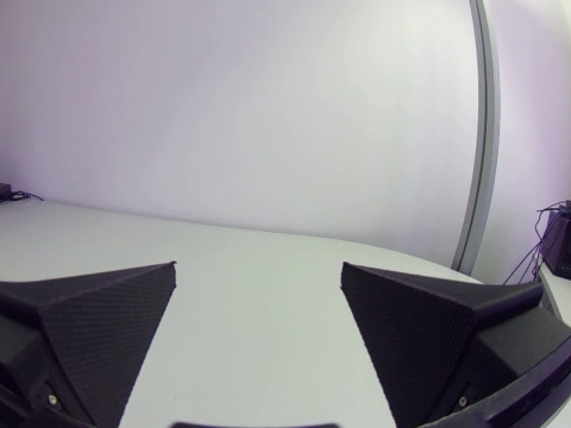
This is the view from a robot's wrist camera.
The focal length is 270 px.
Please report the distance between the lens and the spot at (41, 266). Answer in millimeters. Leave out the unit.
356
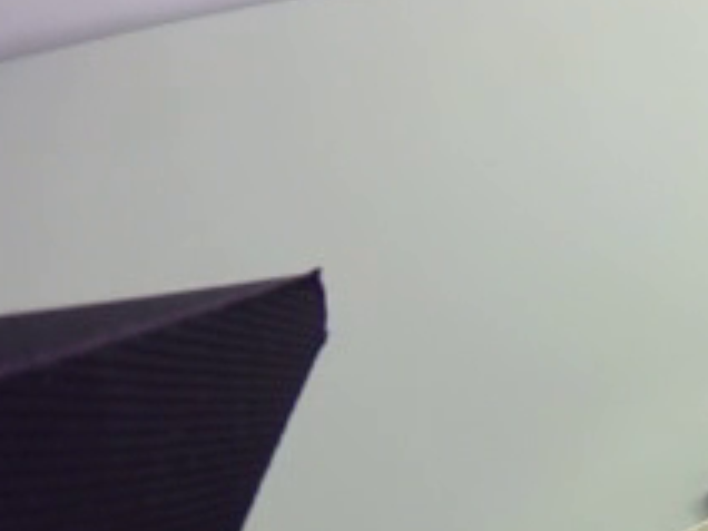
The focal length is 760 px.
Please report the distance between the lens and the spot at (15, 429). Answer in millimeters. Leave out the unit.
59
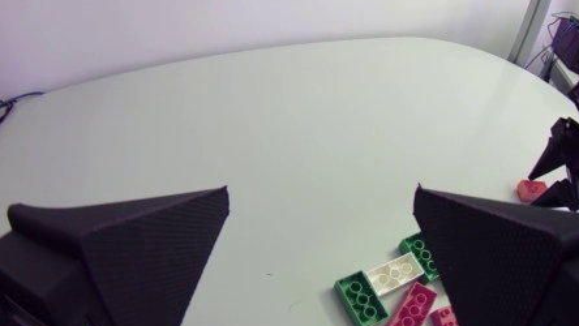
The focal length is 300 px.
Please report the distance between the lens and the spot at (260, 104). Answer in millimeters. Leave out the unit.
522
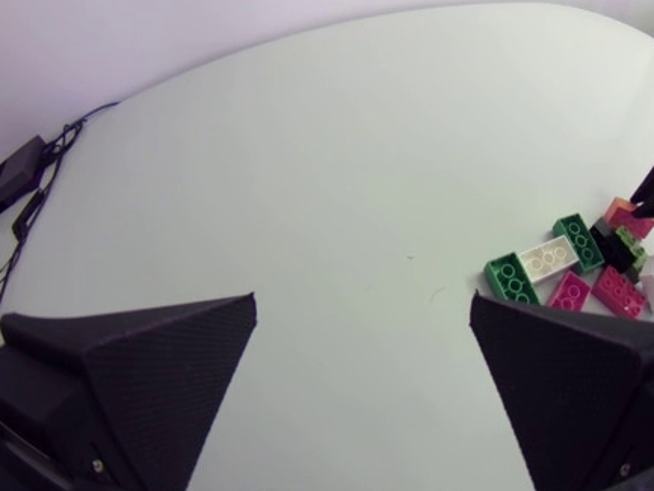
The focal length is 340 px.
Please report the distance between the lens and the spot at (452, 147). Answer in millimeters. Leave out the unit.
387
